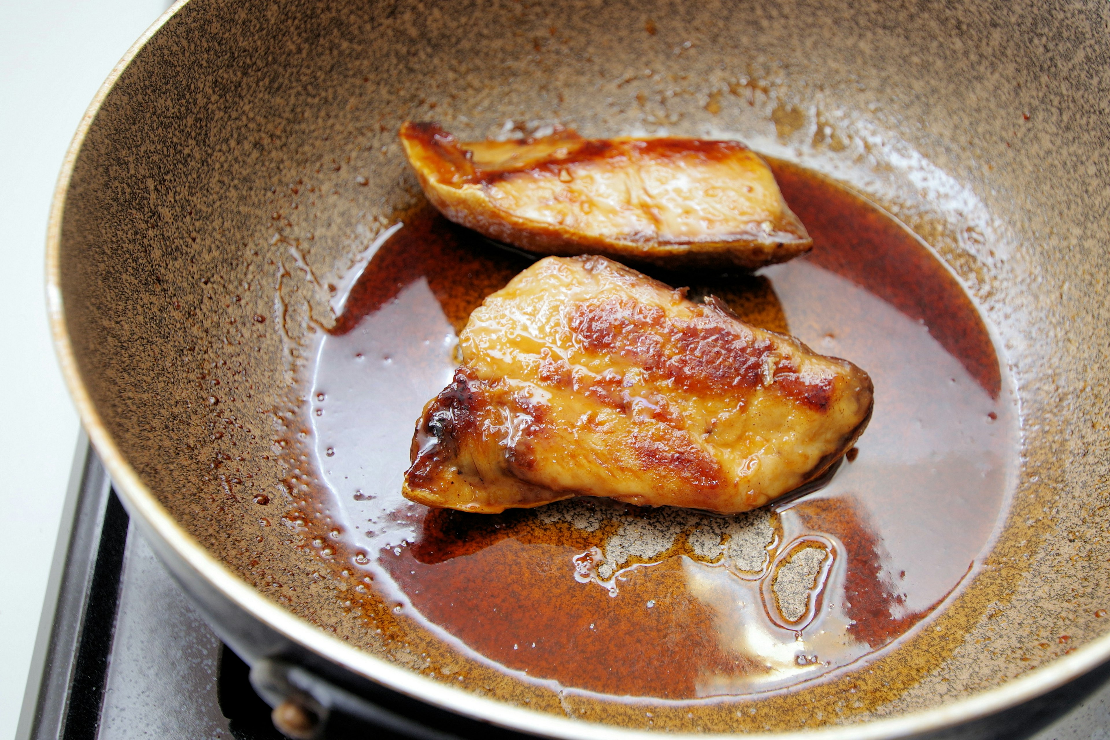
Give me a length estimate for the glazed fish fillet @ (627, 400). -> 11.5 cm end to end.
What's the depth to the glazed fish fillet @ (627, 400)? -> That's 25.7 cm.
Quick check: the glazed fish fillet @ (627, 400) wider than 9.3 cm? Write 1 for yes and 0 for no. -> 0
